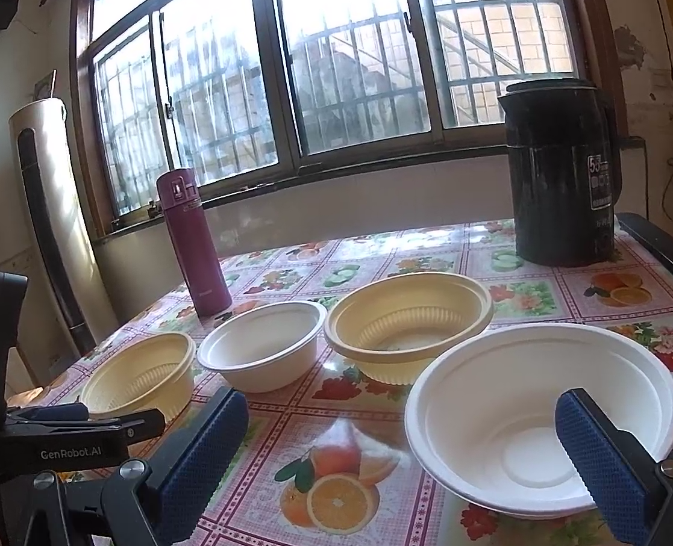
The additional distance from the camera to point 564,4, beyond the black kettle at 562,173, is 0.54 metres.
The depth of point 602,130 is 0.35 metres.
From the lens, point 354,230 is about 1.40 metres away.
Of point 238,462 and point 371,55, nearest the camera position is point 238,462.
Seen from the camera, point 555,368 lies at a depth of 0.21 metres.
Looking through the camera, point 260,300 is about 0.57 metres away.
